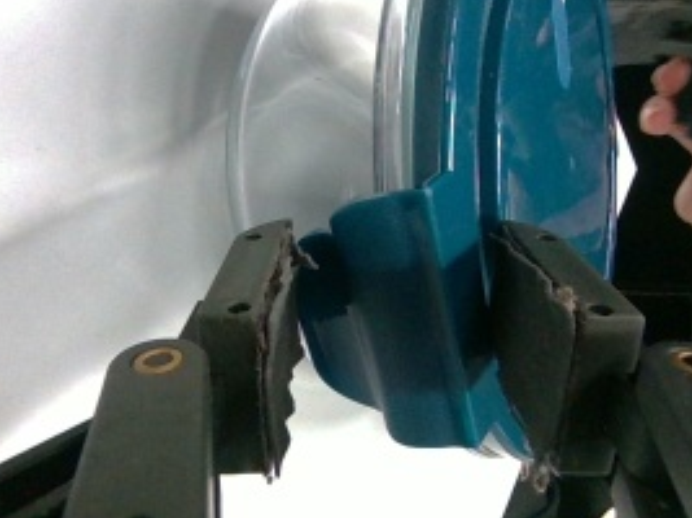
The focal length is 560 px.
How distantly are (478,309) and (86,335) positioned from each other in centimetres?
8.7

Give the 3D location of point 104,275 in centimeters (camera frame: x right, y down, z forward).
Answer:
(-5.8, 0.4, 13.4)

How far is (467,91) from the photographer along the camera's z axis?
9.7cm

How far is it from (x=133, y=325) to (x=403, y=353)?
0.073m

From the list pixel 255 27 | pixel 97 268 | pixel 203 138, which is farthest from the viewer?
pixel 255 27

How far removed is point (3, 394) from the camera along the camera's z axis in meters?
0.113

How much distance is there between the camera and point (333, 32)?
0.210 m

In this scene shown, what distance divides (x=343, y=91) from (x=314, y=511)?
0.141 metres

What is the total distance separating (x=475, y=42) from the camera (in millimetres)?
99

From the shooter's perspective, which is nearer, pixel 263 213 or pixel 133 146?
pixel 133 146

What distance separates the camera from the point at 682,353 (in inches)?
2.68

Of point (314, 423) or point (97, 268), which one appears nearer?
point (97, 268)

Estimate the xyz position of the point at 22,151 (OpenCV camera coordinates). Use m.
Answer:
(-0.074, -0.024, 0.126)

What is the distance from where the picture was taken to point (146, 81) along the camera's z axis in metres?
0.154

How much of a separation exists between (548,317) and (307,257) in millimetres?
42

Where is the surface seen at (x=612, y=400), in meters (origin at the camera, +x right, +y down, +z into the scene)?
(0.034, 0.018, 0.072)

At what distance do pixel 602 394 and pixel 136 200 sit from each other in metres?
0.117

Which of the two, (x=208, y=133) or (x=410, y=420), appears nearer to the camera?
(x=410, y=420)

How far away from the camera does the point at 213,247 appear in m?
0.158

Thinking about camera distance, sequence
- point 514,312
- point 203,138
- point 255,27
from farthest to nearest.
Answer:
point 255,27 → point 203,138 → point 514,312

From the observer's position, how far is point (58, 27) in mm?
139

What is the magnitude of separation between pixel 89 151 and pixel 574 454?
0.124 meters

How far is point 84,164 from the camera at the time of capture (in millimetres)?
136
